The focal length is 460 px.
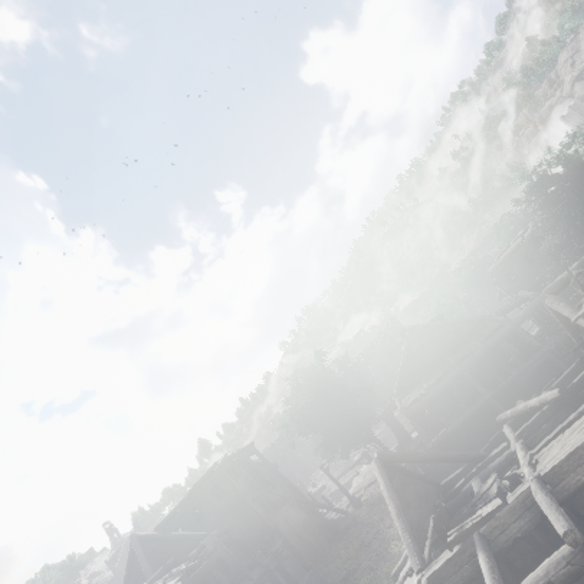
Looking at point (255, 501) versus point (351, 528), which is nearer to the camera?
point (255, 501)

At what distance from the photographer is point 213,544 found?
26931 mm

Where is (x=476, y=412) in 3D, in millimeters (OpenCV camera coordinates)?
(12029, 8010, 31060)

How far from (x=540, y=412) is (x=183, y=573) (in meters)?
17.1

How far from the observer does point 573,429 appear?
14795 mm

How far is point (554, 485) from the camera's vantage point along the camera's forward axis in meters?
13.0

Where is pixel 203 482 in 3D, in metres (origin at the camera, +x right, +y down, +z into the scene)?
(-6.50, 13.92, 32.69)

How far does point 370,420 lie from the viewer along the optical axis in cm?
4139

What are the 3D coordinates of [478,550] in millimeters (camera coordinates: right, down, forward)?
(5111, 7201, 13004)

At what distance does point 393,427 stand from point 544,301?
2165 cm

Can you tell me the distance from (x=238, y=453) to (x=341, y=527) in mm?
9908

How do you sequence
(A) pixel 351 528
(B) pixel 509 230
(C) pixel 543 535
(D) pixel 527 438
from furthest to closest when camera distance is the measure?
(B) pixel 509 230 → (A) pixel 351 528 → (D) pixel 527 438 → (C) pixel 543 535

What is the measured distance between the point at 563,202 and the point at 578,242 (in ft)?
9.82

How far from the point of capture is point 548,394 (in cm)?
1891

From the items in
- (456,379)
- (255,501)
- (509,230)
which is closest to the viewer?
(456,379)

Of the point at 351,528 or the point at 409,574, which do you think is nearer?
the point at 409,574

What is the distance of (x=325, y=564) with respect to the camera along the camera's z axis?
102ft

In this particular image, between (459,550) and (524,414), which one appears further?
(524,414)

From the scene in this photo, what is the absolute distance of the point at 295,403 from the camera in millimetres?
42904

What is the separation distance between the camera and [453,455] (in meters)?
19.7

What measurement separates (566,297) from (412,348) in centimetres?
1549

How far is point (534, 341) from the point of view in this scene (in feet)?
95.0

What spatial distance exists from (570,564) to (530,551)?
8.19 feet
